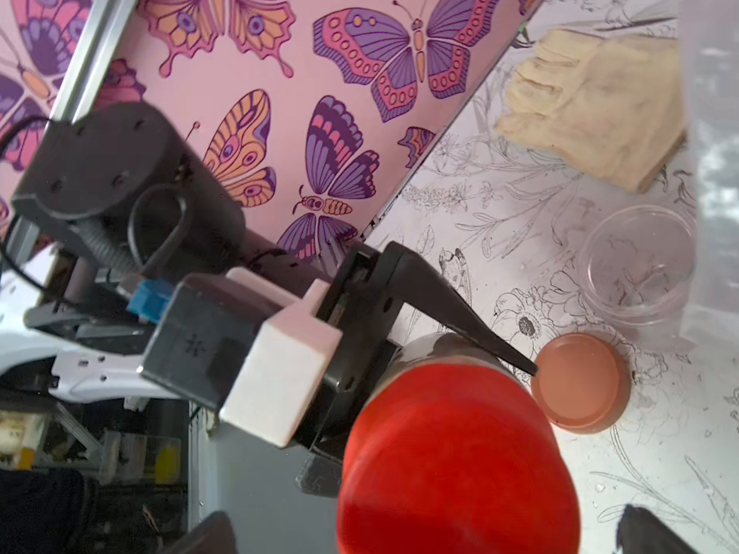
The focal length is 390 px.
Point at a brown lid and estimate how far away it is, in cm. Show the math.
Pixel: (580, 383)
Edge pixels: (569, 431), (594, 335)
Apparent size = √((594 − 569)² + (431 − 335)²) = 99 px
Actual size ≈ 8.1 cm
Depth = focal length × actual size ÷ apparent size = 390 × 8.1 ÷ 99 = 31.9 cm
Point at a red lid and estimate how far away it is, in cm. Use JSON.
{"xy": [456, 511], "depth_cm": 9.3}
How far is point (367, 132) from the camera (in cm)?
63.6
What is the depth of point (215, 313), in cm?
10.7
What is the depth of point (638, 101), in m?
0.392
